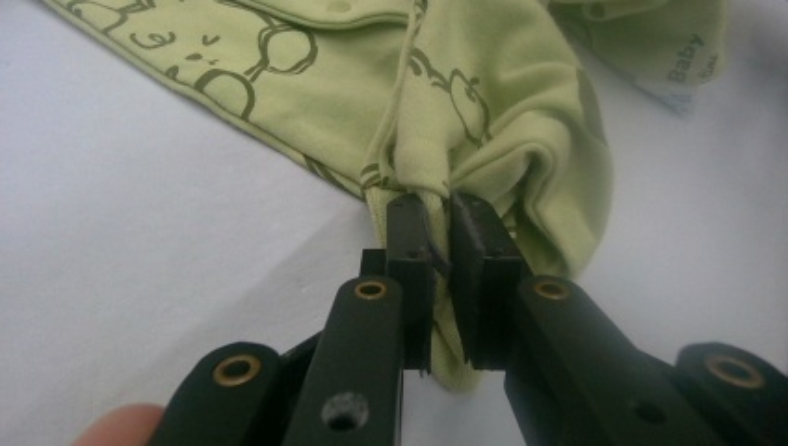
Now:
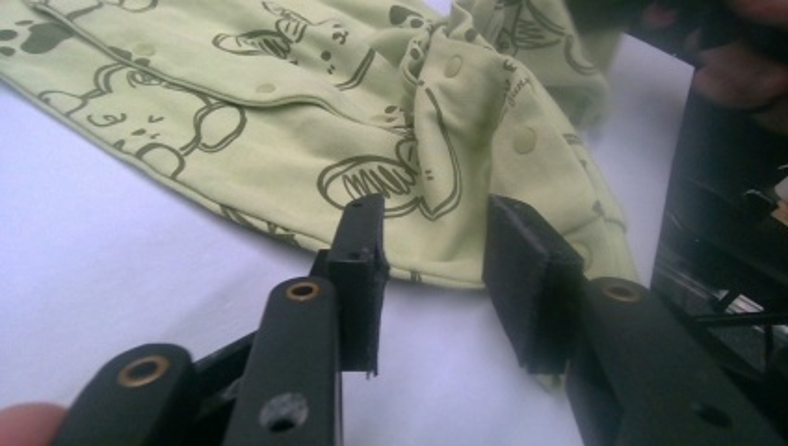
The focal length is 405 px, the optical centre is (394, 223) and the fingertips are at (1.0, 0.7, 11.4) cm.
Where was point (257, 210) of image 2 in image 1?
[347, 169]
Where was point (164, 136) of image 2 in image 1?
[225, 62]
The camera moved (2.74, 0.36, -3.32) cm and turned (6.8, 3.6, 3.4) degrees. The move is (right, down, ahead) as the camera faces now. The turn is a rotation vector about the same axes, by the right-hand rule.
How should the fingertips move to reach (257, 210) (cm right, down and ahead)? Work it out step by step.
Match in image 1: (347, 169)
Lens distortion: small
Without the rotation = (347, 169) rotated by (-6.8, -3.6, -3.4) degrees = (320, 221)
Disparity in x = 320 - 257 = 63 px
Pixels from centre = 320 - 394 = -74 px
Depth = (focal length × move right - pixels from centre × move ahead) / disparity = (405 × 2.74 - (-74) × (-3.32)) / 63 = (1109.7 - 245.68) / 63 = 864.02 / 63 = 13.7 cm
Right of the camera = (x - centre x) × depth / focal length = (257 - 394) × 13.7 / 405 = -4.6 cm
Down from the camera = (y - centre y) × depth / focal length = (210 - 223) × 13.7 / 405 = -0.4 cm
Offset = (right, down, depth) - fingertips = (-4.6, -0.4, 13.7) - (1.0, 0.7, 11.4) = (-5.6, -1.1, 2.3) cm
Between the fingers? no
